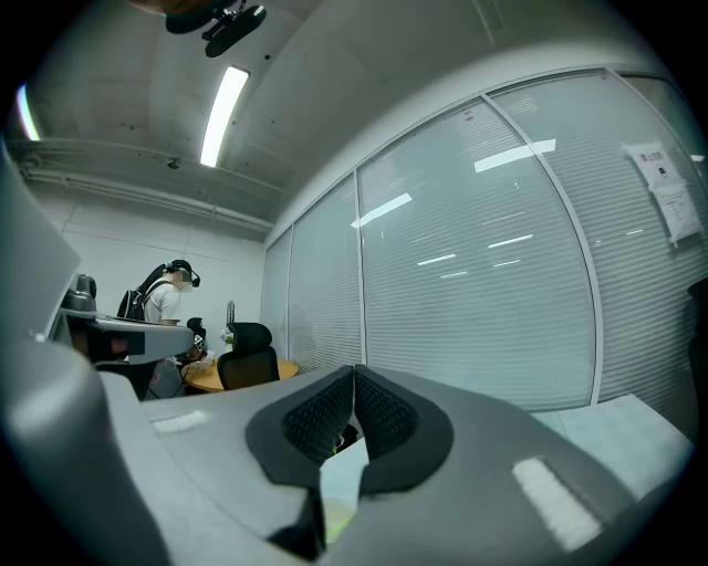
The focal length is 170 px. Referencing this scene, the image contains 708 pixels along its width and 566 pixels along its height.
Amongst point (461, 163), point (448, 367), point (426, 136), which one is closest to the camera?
point (448, 367)

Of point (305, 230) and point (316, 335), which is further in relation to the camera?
point (305, 230)

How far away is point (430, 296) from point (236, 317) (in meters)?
2.918

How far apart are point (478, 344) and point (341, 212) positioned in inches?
52.08

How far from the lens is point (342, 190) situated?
1.424 meters

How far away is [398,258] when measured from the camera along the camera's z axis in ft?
3.030

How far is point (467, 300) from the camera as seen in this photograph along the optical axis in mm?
644

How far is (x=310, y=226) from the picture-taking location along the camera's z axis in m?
1.750

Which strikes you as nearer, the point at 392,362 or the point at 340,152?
the point at 392,362

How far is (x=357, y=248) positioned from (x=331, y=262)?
31.0 cm

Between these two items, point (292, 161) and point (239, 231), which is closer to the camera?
point (292, 161)

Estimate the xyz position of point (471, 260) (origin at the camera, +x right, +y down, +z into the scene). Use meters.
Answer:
(0.523, -0.093, 0.653)

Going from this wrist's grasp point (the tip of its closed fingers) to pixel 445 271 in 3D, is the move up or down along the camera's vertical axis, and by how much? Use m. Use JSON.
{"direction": "up", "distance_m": 0.099}

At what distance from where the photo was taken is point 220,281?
2.395 metres

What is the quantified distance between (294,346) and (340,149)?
2.184m

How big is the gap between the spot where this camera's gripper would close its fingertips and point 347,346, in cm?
105.4

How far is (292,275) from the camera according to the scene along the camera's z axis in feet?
6.114

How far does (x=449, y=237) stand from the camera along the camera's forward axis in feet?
2.411

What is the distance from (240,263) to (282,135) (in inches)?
87.84

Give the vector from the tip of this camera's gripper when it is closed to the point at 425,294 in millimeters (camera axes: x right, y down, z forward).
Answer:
(358, 14, 680)

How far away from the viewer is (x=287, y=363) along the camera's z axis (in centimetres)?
154.7

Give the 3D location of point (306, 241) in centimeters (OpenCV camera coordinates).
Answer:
(-50.6, -42.6, 173.9)

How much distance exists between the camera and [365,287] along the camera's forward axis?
1.060m

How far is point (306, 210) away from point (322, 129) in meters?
1.345

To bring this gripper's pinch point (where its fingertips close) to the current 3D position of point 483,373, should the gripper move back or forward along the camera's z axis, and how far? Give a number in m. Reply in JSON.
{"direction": "forward", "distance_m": 0.431}

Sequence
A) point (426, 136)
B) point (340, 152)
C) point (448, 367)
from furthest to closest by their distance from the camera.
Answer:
point (340, 152) > point (426, 136) > point (448, 367)

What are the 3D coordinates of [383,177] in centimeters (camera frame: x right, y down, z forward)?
(21.3, -75.6, 109.8)
